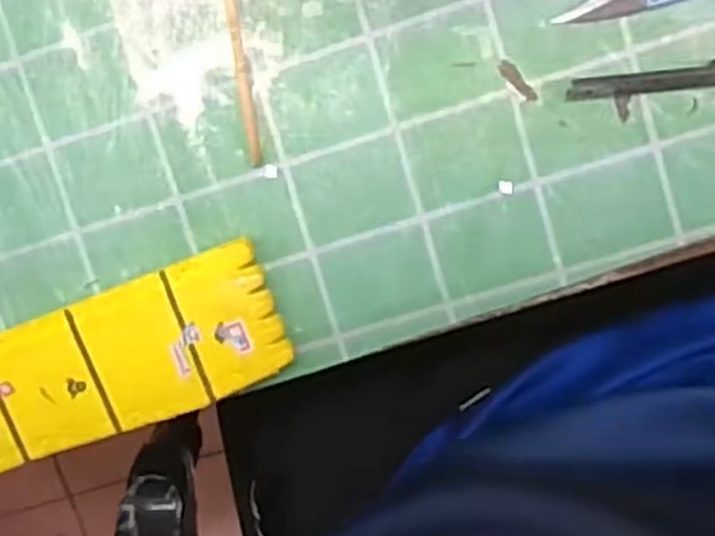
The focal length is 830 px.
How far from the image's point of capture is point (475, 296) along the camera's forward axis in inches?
14.03

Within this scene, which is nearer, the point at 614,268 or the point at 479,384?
the point at 614,268

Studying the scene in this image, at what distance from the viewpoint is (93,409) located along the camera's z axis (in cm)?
35.5

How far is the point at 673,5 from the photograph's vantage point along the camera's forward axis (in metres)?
0.338

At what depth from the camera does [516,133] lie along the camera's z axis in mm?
345

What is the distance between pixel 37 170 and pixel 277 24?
121 millimetres

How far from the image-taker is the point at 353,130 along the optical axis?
1.137 feet

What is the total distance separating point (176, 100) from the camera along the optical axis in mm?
345

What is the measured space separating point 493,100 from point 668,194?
0.079m

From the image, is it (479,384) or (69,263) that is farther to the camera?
(479,384)

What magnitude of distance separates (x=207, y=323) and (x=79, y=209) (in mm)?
76

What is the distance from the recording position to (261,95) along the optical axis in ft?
1.129

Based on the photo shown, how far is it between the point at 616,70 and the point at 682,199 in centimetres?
5.8

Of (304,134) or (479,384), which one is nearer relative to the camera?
(304,134)

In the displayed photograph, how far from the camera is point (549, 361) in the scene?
436 mm

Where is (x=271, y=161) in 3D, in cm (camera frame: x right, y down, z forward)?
(-3.7, -4.5, 34.9)

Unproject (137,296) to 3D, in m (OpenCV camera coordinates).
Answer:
(-0.094, 0.012, 0.346)

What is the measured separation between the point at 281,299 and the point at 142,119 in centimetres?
9.7

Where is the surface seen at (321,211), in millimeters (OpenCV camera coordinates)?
(-16, -24, 352)

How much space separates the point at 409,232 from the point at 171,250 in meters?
0.102

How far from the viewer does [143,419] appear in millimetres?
353
